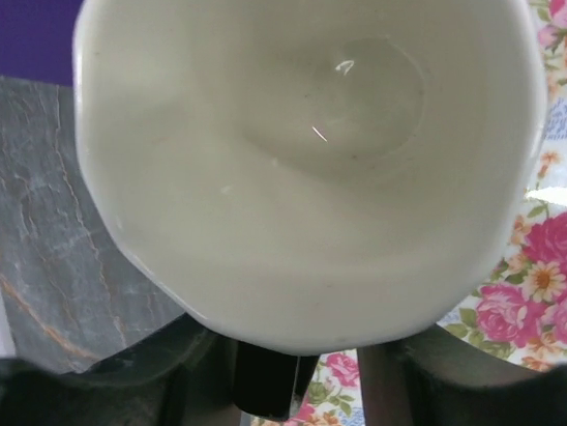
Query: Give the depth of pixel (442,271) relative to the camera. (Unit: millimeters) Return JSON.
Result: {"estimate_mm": 77}
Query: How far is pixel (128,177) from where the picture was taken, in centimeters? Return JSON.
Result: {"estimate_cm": 8.9}
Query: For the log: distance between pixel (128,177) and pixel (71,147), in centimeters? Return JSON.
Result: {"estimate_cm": 16.7}
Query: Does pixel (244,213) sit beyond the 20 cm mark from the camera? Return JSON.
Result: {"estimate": false}
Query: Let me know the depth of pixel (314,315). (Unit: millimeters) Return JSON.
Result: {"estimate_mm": 83}
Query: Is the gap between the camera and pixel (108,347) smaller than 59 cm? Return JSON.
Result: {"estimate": true}
